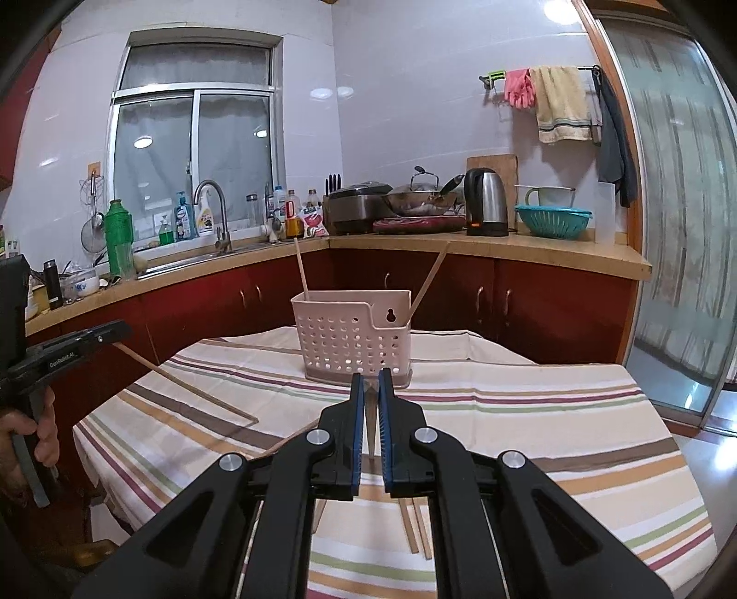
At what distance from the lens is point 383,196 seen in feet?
3.649

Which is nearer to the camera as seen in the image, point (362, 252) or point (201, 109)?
point (362, 252)

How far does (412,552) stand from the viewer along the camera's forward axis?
179mm

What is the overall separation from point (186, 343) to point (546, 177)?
59.58 inches

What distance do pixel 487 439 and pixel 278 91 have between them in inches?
80.66

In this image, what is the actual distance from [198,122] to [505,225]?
5.450 feet

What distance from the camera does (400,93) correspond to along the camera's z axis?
1.252 meters

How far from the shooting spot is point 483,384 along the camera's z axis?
0.412 m

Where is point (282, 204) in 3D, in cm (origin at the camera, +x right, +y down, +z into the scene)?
(-47.3, -57.8, 140.3)

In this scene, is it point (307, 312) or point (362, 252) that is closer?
point (307, 312)

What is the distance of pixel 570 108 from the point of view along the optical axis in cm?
64.3

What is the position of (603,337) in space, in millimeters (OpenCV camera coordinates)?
(551, 61, 495)

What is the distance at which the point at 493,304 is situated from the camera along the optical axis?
0.702 m

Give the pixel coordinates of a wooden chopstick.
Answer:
[184,384]

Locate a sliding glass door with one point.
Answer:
(682,231)

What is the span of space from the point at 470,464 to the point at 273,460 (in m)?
0.050

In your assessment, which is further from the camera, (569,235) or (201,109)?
(201,109)

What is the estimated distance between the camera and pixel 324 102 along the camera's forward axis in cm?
154.9

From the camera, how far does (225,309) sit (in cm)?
89.5

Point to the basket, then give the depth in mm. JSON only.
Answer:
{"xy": [355, 337], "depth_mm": 421}
